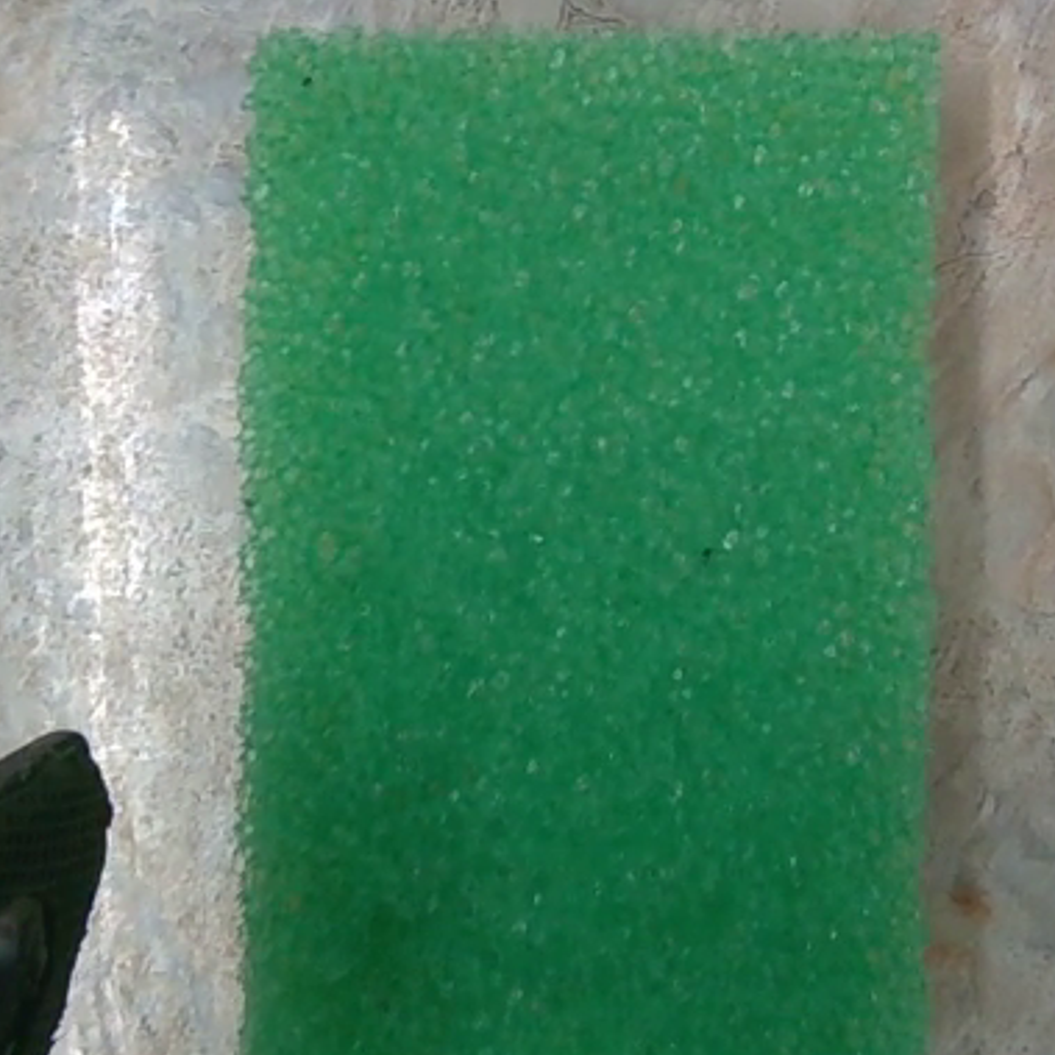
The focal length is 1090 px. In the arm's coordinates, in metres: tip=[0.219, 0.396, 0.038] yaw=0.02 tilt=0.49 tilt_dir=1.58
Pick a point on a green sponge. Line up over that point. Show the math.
Green sponge: at (585, 307)
Where the gripper would land: (622, 712)
Offset right in the picture ~ -0.004 m
Offset up in the picture ~ 0.045 m
Picture right, in the arm's axes = (cos(yaw), sin(yaw)) = (cos(0.02), sin(0.02)) = (1.000, 0.020)
Picture up, in the arm's axes = (-sin(yaw), cos(yaw)) = (-0.020, 1.000)
Move = offset right * picture right + offset up * picture up = -0.004 * (1.000, 0.020) + 0.045 * (-0.020, 1.000) = (-0.005, 0.045) m
New position = tip + move = (0.219, 0.396) + (-0.005, 0.045) = (0.214, 0.441) m
Length of the move = sqrt((-0.005)**2 + 0.045**2) = 0.045 m
Lined up before the move (within 0.02 m)? 0.045 >= 0.02, so no
